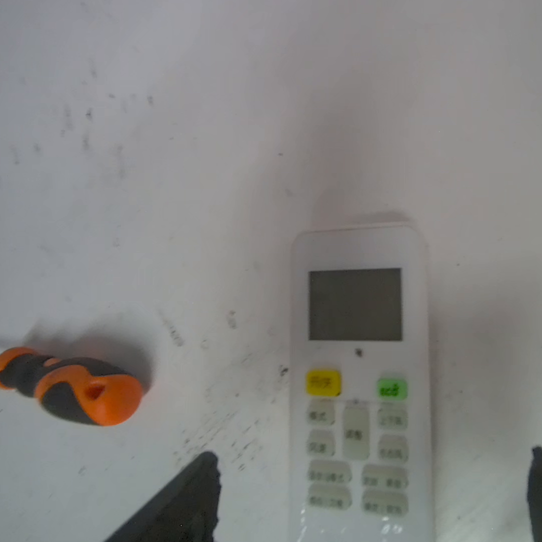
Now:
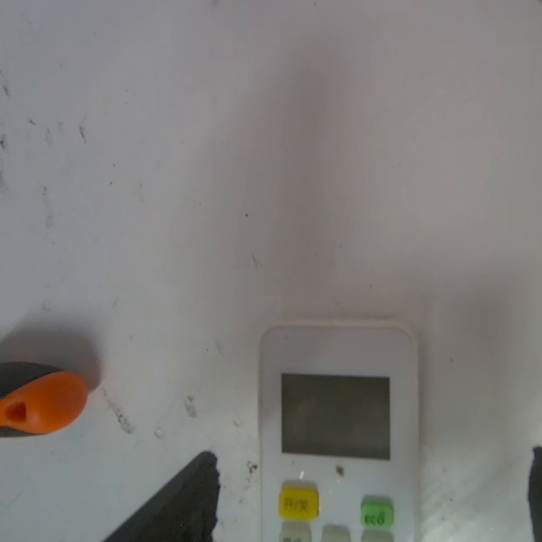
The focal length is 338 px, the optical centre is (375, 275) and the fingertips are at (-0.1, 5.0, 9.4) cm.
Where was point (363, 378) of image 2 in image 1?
[379, 270]
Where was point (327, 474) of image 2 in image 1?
[348, 356]
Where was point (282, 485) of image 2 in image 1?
[309, 367]
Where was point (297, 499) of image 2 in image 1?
[322, 377]
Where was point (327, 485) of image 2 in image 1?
[348, 366]
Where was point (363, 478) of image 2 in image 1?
[379, 358]
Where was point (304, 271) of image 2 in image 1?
[329, 195]
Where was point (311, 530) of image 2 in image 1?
[334, 406]
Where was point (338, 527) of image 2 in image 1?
[358, 402]
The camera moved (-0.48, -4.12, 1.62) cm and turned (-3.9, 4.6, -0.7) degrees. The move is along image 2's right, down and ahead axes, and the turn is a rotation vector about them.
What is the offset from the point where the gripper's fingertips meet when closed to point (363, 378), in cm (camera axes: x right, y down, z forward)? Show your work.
Same point in image 1: (379, 270)
Lens distortion: small
With the camera's turn undone = (379, 270) rotated by (3.9, -4.6, 0.7) degrees = (352, 247)
Shift in y = 247 - 378 = -131 px
Pixels from centre = 247 - 275 = -28 px
Depth = (focal length · move down - pixels from centre · move ahead) / shift = (338 · (-4.12) - (-28) · 1.62) / (-131) = (-1392.56 - (-45.36)) / (-131) = -1347.2 / (-131) = 10.3 cm
Right of the camera ≈ -0.4 cm
Down from the camera ≈ 2.9 cm
From the fingertips = (right, down, depth) - fingertips = (-0.4, 2.9, 10.3) - (-0.1, 5.0, 9.4) = (-0.3, -2.1, 0.9) cm
Would the fingertips close on that exact spot? no
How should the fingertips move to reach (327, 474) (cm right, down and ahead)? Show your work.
Same point in image 1: (348, 356)
Lens distortion: small
With the camera's turn undone = (348, 356) rotated by (3.9, -4.6, 0.7) degrees = (320, 332)
Shift in y = 332 - 474 = -142 px
Pixels from centre = 332 - 275 = 57 px
Depth = (focal length · move down - pixels from centre · move ahead) / shift = (338 · (-4.12) - 57 · 1.62) / (-142) = (-1392.56 - 92.34) / (-142) = -1484.9 / (-142) = 10.5 cm
Right of the camera ≈ -1.5 cm
Down from the camera ≈ 5.8 cm
From the fingertips = (right, down, depth) - fingertips = (-1.5, 5.8, 10.5) - (-0.1, 5.0, 9.4) = (-1.4, 0.8, 1.1) cm
Would the fingertips close on that exact spot? maybe
